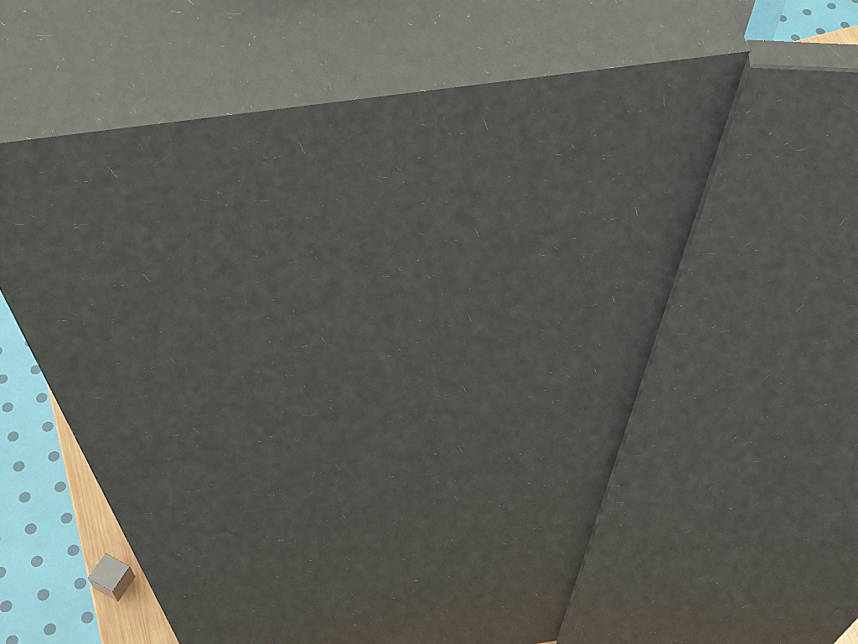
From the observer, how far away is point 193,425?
635 mm

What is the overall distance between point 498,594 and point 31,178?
0.583 meters

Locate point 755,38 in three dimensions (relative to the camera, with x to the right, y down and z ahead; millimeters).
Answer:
(443, -385, 1707)

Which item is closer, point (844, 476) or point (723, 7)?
point (723, 7)

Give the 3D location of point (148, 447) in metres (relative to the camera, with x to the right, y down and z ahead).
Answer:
(-0.144, 0.064, 0.647)

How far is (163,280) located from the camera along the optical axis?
52.4 centimetres

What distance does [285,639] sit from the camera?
0.943 m

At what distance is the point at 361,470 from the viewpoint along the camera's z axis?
2.347ft

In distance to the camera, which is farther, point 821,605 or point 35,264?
point 821,605

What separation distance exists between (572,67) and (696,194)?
10.7 cm

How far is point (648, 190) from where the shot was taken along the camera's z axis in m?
0.530

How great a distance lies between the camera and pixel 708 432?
2.341 feet

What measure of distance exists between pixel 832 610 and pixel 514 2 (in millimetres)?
645

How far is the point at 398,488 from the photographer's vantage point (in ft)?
2.444

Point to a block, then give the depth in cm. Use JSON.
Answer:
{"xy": [111, 577], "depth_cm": 106.6}

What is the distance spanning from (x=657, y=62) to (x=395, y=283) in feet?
0.516

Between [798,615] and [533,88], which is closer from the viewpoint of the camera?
[533,88]

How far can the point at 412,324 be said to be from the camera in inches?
23.20
